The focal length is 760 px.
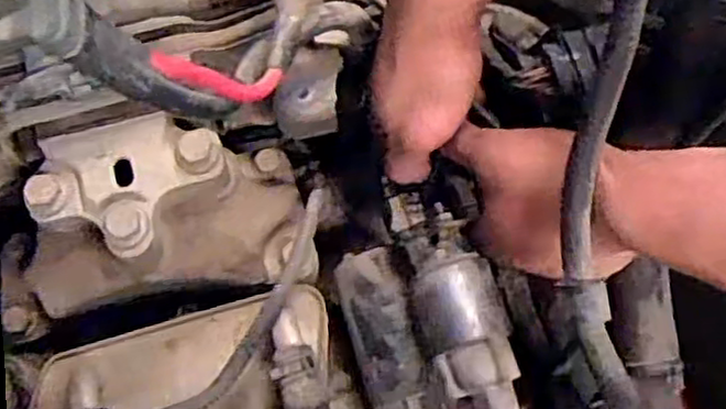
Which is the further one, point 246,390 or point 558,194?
point 246,390

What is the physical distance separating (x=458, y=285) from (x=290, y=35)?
173 mm

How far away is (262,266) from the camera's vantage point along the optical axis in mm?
482

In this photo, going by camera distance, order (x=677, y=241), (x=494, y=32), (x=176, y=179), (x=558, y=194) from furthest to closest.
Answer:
1. (x=494, y=32)
2. (x=176, y=179)
3. (x=558, y=194)
4. (x=677, y=241)

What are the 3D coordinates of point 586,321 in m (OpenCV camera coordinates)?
(0.110, 0.058, 0.375)

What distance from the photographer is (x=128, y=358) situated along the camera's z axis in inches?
17.54

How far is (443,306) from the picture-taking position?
452 millimetres

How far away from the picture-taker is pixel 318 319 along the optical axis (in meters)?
0.449

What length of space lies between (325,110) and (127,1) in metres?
0.127

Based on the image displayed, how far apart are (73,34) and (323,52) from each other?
0.744 ft

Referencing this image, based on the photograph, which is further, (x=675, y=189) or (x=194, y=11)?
(x=194, y=11)

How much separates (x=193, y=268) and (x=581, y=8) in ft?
1.043

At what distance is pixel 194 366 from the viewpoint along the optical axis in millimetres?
452

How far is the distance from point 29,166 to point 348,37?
210 mm

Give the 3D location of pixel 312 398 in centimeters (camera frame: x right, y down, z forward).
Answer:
(-2.7, 10.5, 41.4)

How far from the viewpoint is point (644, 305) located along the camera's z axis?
482mm

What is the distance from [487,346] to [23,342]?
0.292 m

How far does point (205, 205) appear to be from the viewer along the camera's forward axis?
477 mm

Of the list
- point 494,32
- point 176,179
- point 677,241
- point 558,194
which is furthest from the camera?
point 494,32

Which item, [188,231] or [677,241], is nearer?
[677,241]

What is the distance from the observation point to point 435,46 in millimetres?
402

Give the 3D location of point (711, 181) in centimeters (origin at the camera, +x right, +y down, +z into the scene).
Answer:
(15.3, -1.0, 33.4)

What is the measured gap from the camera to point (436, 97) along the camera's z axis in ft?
1.367
